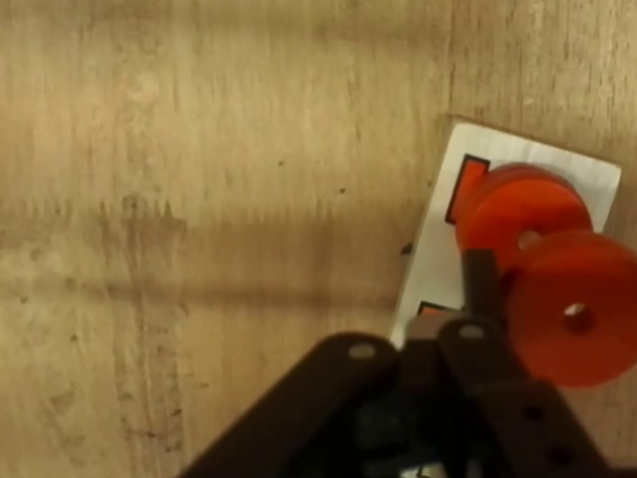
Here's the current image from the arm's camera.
What's the z-distance of the rack near (436,263) from the camera?
1: 12.8cm
2: 23.0cm
3: 7.2cm
4: 4.0cm

2

What's the camera's distance to the surface at (262,128)?
1: 6.0cm
2: 9.3cm
3: 22.4cm
4: 14.4cm

3

Distance of the surface at (32,349) from camera < 12cm?
1: Yes
2: No

2

How far is the rack near (436,263) to the surface at (45,15)?
1: 13.3cm
2: 6.2cm

1

What distance separates the surface at (377,100) from the camera?
1: 21.9cm
2: 10.6cm

1

